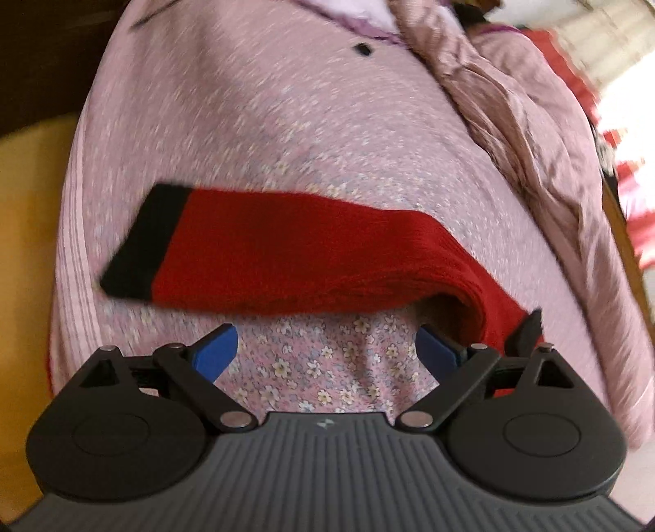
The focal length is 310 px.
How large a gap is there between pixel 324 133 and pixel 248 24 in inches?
8.35

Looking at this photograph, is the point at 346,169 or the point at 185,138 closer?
the point at 185,138

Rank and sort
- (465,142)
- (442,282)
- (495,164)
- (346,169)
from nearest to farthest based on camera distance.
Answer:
1. (442,282)
2. (346,169)
3. (465,142)
4. (495,164)

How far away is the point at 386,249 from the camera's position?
222mm

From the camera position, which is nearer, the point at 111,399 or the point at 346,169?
the point at 111,399

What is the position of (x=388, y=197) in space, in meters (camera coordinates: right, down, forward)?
(0.059, -0.058, 0.287)

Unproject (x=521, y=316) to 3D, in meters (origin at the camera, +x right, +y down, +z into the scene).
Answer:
(0.251, 0.077, 0.332)

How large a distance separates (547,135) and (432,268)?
2.284 ft

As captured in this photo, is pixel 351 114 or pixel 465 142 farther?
pixel 465 142

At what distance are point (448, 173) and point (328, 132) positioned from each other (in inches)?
8.62

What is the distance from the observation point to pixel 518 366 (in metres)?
0.081

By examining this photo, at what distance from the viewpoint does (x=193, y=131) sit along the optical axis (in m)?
0.222

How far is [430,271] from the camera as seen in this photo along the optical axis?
196mm

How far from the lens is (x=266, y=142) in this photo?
242mm

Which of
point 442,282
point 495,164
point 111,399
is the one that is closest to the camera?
point 111,399

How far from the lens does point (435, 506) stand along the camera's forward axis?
3.5cm

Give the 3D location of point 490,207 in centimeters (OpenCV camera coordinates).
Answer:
(27.3, -8.3, 45.5)

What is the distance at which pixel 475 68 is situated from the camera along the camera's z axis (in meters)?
0.609

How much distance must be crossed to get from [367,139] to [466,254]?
0.163 metres

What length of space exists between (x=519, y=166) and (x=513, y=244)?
27.0cm

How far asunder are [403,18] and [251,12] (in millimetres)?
565

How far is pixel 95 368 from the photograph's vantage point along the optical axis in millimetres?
70

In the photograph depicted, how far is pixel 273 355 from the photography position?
0.604ft
